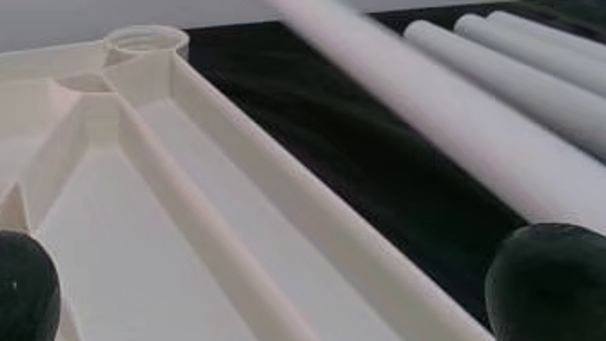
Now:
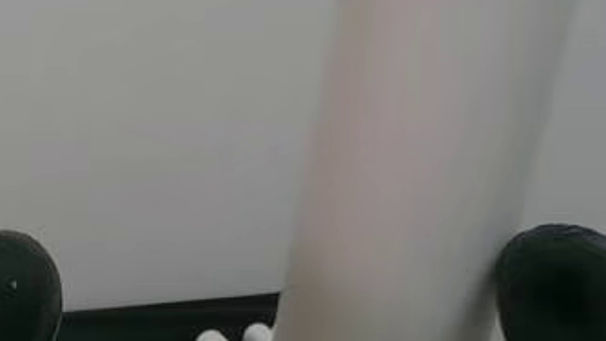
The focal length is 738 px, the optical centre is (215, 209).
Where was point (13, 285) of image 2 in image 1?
on the gripper
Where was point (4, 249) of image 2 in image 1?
on the gripper
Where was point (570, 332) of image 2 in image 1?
on the gripper
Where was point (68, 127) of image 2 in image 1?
out of view
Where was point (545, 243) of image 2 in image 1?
on the gripper
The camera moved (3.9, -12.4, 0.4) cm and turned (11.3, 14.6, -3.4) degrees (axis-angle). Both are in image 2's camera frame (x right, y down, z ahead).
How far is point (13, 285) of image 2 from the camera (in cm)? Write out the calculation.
Same point in image 1: it moves with the camera, so can't triangulate
Estimated depth ~ 8.6 cm
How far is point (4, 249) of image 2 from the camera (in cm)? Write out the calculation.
Same point in image 1: it moves with the camera, so can't triangulate
Estimated depth ~ 9.0 cm
